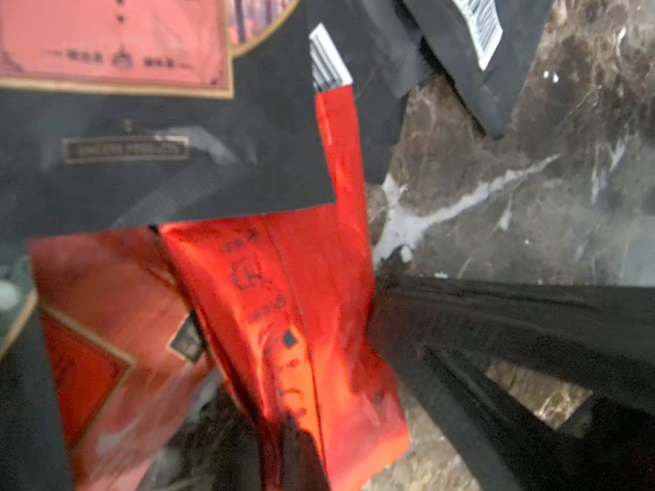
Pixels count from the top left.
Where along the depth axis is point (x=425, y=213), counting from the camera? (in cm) 13.5 cm
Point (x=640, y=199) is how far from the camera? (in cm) 24.6 cm
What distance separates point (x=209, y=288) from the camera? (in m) 0.080 m
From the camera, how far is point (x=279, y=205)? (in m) 0.080 m
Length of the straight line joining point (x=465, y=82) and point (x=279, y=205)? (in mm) 88 mm
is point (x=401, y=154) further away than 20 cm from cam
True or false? false
